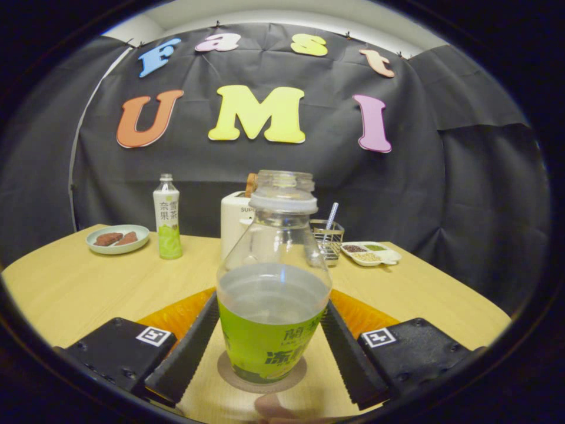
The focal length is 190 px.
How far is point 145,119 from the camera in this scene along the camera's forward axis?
51.5 centimetres

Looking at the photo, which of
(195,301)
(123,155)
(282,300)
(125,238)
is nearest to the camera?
(282,300)

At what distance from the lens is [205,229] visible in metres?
0.626

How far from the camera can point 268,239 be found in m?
0.099

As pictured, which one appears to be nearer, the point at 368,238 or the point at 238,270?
the point at 238,270

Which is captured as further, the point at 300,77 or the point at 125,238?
the point at 300,77

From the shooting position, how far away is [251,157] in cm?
61.2

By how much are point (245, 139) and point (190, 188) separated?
0.271 m

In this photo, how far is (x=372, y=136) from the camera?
618 millimetres

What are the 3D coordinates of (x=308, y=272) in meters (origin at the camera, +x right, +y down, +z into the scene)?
(0.014, 0.037, 0.096)

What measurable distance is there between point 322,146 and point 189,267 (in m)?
0.590

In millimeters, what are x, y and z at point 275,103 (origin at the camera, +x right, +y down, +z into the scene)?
(-21, -457, 586)

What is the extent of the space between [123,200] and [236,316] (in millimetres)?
767

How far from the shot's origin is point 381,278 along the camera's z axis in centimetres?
36.2

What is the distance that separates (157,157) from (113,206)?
1.007 ft

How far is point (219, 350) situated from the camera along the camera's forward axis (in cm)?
15.1

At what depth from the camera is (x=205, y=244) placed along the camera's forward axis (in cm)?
52.9

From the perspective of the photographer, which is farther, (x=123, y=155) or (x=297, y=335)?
(x=123, y=155)

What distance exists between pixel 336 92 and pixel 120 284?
960 millimetres

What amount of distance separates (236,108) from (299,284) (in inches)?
27.47

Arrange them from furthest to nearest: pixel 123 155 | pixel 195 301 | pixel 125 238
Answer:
pixel 123 155 → pixel 125 238 → pixel 195 301

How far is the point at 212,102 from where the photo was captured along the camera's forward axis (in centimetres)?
55.6

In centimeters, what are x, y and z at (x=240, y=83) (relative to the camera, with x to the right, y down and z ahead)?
(-15.3, -57.2, 55.5)
